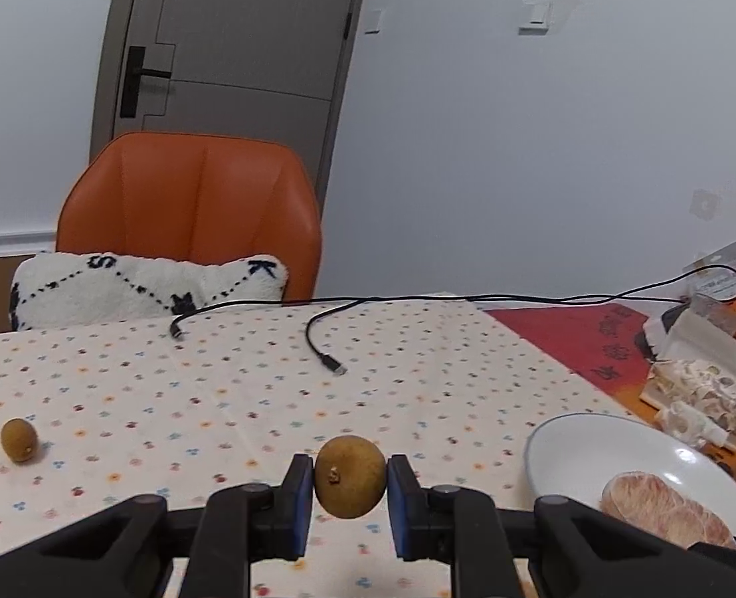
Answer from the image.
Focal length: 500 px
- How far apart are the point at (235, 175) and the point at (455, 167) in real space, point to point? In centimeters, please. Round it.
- 70 cm.
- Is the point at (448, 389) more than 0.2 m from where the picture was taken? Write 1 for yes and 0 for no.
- 1
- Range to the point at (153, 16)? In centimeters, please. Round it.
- 130 cm.
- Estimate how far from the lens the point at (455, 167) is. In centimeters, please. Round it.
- 136 cm.
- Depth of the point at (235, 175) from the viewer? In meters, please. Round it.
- 0.88 m.
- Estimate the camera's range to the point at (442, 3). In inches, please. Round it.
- 53 in.
